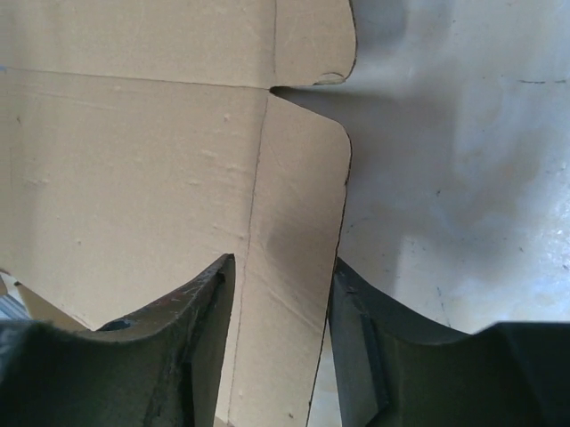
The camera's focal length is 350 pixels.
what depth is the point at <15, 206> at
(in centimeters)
Around 29.0 centimeters.
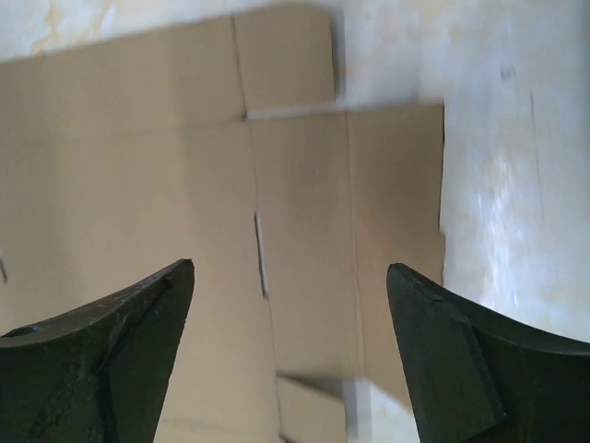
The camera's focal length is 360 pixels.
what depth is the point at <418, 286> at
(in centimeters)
Around 11.5 centimeters.
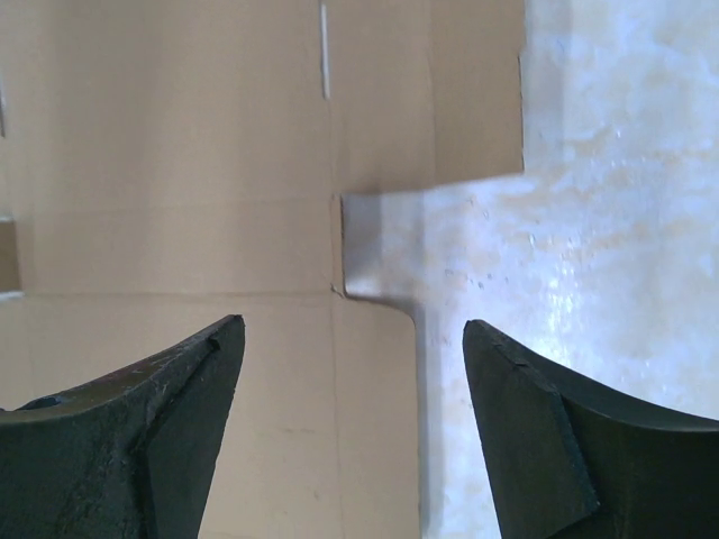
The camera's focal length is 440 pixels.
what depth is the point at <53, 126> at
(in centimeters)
Around 32.2 centimeters.
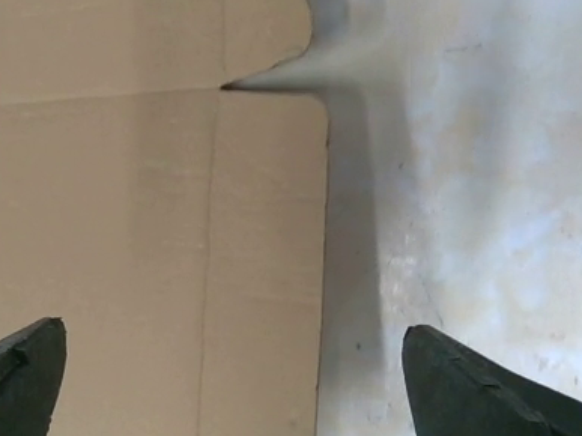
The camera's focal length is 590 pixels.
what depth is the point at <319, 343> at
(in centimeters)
Around 22.3 centimeters.
